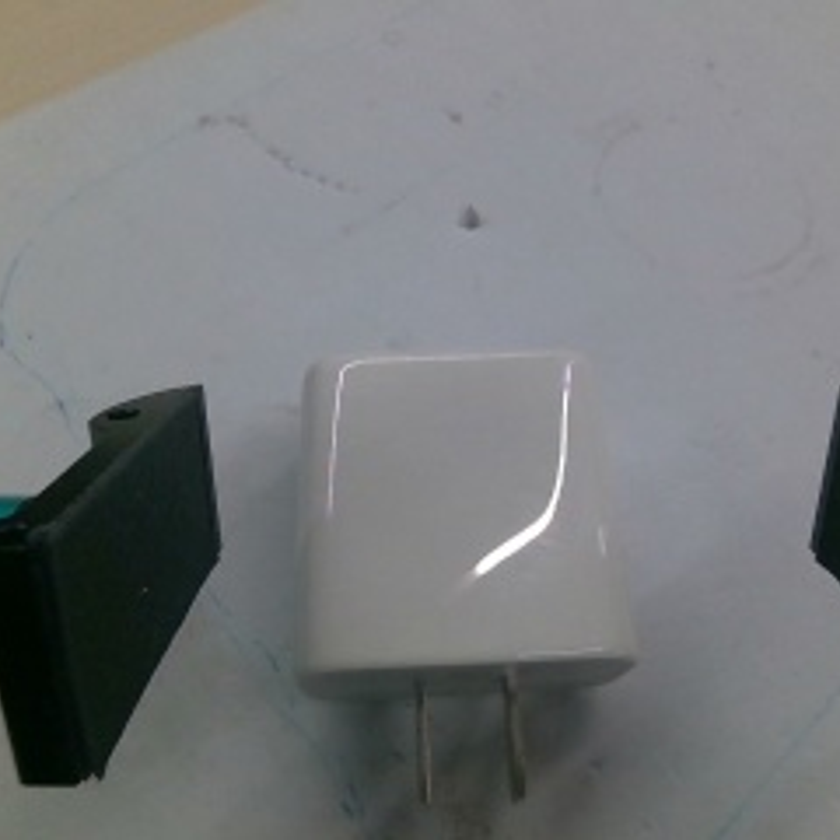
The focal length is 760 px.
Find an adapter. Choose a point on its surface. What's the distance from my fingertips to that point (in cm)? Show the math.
Where the fingertips would meet: pixel (513, 470), depth ~ 11.4 cm
Adapter: pixel (467, 589), depth ~ 10.6 cm
Ahead = object depth - fingertip depth = 10.6 - 11.4 = -0.8 cm
Right of the fingertips ~ -0.7 cm
Down from the fingertips ~ 1.6 cm
Straight-line distance = sqrt(ahead**2 + right**2 + down**2) = sqrt((-0.8)**2 + (-0.7)**2 + 1.6**2) = 1.9 cm
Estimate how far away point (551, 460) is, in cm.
11.6
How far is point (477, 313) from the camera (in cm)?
15.8
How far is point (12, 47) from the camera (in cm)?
19.7
